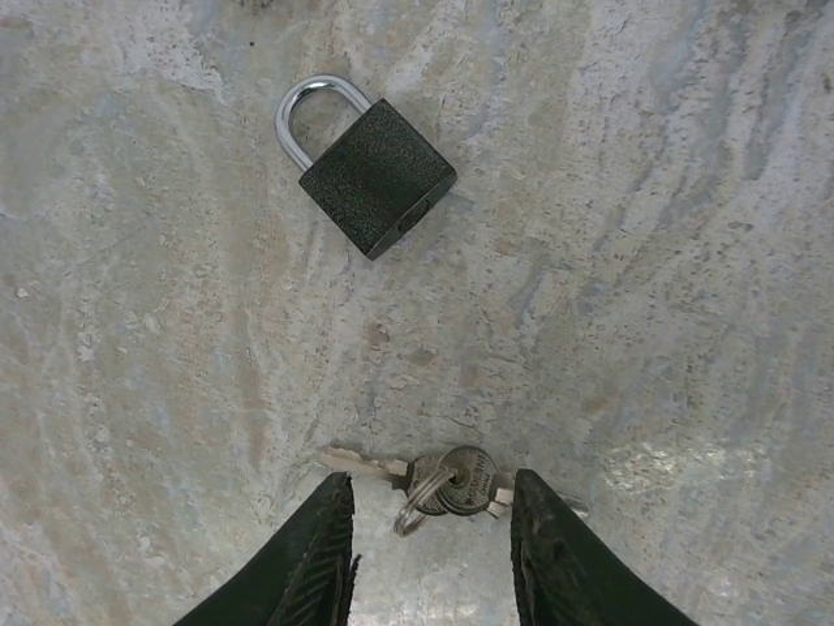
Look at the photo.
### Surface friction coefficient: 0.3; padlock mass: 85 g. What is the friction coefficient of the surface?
0.3

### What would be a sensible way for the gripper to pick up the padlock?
Grip the body by its opposite sides

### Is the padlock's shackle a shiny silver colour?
Yes, the shackle is shiny and silver.

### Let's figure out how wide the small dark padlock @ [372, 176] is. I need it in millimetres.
31 mm

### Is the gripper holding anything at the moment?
No, its jaws are open and nothing is clearly held between them.

